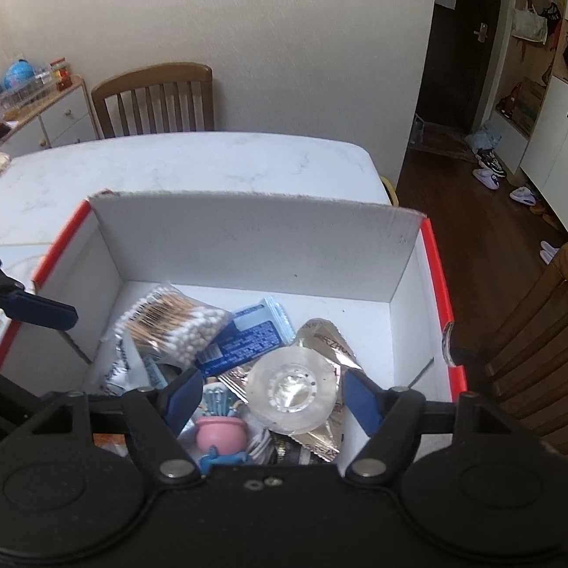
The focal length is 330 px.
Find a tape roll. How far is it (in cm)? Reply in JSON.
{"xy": [292, 385], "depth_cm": 21.8}
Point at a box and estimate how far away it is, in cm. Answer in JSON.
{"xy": [362, 267], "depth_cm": 28.8}
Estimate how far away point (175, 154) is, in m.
0.497
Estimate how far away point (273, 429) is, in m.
0.205
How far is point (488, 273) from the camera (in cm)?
135.6
